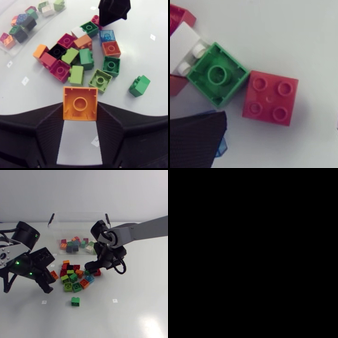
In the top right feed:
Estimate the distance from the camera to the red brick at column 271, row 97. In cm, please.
The photo places the red brick at column 271, row 97 at a depth of 12.3 centimeters.
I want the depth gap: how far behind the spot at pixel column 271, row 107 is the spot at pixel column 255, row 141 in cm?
Compared with the spot at pixel column 271, row 107, the spot at pixel column 255, row 141 is farther from the lens by 2.0 centimeters.
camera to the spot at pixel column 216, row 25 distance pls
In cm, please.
From where the picture was taken, the spot at pixel column 216, row 25 is about 15.1 centimeters away.
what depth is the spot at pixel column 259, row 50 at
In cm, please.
The photo places the spot at pixel column 259, row 50 at a depth of 14.5 centimeters.
